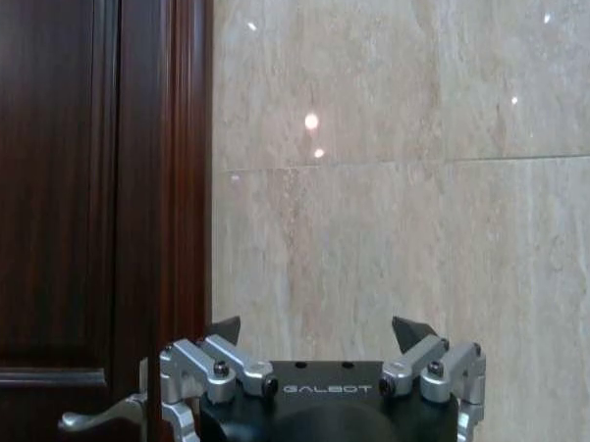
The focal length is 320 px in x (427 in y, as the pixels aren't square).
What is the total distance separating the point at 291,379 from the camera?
0.133m

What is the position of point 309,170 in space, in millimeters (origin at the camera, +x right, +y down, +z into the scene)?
(16, -42, 342)

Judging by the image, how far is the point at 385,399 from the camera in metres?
0.123

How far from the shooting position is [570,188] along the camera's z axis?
308 millimetres

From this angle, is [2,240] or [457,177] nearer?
[457,177]

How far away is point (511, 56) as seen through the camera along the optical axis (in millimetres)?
323

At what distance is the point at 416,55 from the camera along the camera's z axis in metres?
0.335

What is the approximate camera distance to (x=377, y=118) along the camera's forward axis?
33.6cm

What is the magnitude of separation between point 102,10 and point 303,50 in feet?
1.157

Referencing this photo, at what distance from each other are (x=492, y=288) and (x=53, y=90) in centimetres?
63.7

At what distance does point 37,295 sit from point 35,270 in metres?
0.029

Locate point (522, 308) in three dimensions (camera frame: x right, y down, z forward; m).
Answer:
(0.226, 0.065, 0.307)

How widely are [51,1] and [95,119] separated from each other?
16.6 cm

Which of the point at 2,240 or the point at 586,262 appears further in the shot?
the point at 2,240

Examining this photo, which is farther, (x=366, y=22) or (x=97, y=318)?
(x=97, y=318)

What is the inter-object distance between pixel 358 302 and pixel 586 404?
224 mm

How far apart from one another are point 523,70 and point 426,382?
0.315 meters

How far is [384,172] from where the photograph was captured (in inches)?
13.07

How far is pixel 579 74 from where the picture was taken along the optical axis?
313 mm

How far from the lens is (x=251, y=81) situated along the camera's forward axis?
0.357 meters

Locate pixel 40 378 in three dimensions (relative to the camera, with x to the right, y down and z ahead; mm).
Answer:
(-375, 175, 469)
